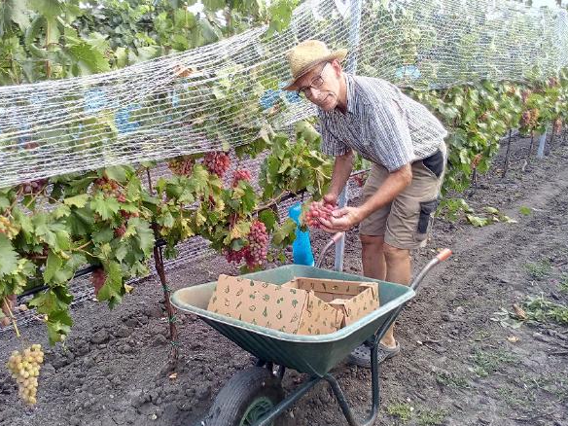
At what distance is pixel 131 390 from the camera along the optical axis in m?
2.80

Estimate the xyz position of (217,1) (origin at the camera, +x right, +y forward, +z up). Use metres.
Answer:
(-0.34, 2.75, 1.07)

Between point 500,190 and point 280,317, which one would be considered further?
point 500,190

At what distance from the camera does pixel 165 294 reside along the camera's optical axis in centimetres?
296

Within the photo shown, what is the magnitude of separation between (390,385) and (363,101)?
59.8 inches

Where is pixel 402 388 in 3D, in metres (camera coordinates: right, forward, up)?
(0.62, 2.92, -0.93)

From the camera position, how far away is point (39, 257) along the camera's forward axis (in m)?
2.14

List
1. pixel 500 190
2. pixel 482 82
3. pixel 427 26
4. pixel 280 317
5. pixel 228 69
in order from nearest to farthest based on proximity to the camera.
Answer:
1. pixel 280 317
2. pixel 228 69
3. pixel 427 26
4. pixel 482 82
5. pixel 500 190

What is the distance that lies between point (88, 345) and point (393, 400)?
1.75m

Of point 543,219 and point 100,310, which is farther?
point 543,219

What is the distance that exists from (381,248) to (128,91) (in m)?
1.72

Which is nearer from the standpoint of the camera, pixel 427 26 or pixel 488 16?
pixel 427 26

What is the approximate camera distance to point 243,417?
209 cm

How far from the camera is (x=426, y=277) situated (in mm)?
4347

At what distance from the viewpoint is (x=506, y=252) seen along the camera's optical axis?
16.0ft

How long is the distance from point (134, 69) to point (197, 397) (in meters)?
1.62

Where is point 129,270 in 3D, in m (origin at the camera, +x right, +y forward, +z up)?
(-0.72, 2.53, -0.27)

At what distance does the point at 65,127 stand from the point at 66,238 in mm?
435

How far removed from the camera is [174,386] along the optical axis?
2.80 metres

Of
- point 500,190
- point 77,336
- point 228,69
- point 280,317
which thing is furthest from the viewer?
point 500,190

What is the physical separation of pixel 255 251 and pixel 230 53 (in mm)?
1088

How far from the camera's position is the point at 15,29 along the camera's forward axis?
7.43 feet

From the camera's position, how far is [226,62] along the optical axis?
2761 millimetres
